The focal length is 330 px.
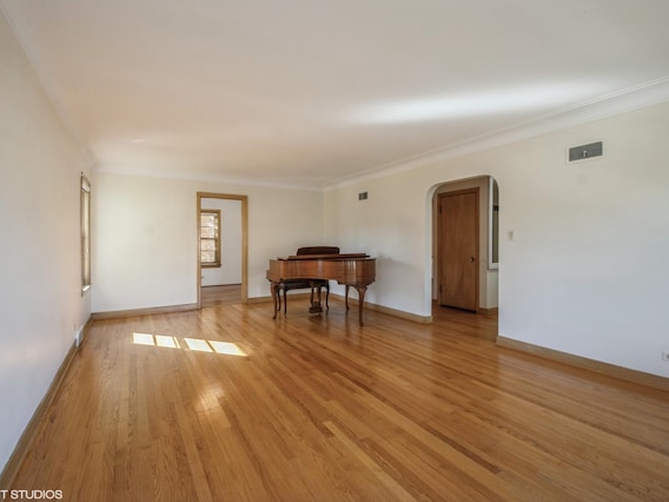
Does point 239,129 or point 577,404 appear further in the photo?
point 239,129

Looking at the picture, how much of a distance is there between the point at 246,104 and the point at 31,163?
1620mm

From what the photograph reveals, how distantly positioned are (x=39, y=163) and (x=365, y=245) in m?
4.74

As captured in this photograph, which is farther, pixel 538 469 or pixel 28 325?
pixel 28 325

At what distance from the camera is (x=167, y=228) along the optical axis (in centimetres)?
592

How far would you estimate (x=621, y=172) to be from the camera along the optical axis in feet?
9.53

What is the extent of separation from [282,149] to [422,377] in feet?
10.9

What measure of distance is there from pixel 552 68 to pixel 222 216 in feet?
28.2

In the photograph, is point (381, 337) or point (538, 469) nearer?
point (538, 469)

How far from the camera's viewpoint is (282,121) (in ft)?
11.4

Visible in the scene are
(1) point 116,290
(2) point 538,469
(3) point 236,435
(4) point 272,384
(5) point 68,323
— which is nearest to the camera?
(2) point 538,469

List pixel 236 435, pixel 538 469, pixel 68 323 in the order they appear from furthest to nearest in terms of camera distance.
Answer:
1. pixel 68 323
2. pixel 236 435
3. pixel 538 469

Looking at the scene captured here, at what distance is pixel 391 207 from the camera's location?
5.63 metres

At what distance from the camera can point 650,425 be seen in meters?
2.17

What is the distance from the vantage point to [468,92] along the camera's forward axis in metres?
2.79

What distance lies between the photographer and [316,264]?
4.95m

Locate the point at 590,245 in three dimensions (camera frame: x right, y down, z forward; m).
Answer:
(2.47, -0.05, 3.11)

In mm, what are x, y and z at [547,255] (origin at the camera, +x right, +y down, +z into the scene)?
(2281, 43, 3475)

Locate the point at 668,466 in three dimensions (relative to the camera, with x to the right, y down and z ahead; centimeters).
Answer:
(185, 119, 178)

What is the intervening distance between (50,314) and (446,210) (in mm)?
5852

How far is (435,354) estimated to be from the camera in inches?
144

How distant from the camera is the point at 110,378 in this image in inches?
121

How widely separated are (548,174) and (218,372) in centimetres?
390
